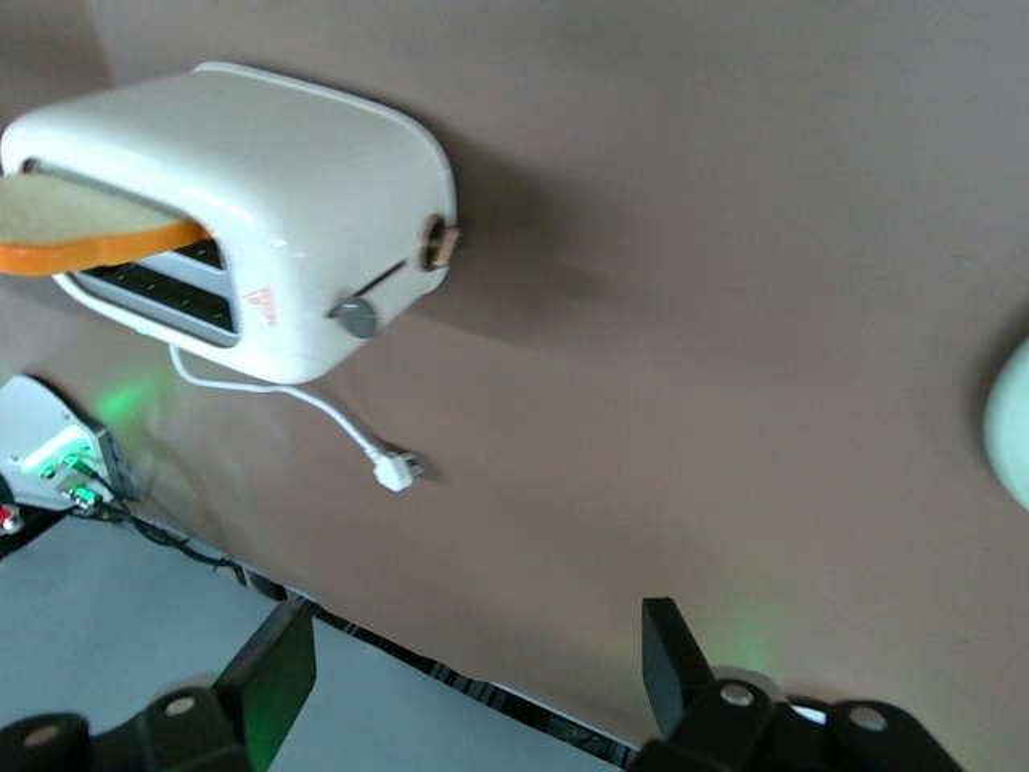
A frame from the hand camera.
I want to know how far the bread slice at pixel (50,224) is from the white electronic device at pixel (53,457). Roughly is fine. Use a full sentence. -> The distance from the bread slice at pixel (50,224) to the white electronic device at pixel (53,457) is 705 millimetres.
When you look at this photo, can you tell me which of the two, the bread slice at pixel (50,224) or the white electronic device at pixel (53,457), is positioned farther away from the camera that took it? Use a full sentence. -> As for the bread slice at pixel (50,224) and the white electronic device at pixel (53,457), the farther away is the white electronic device.
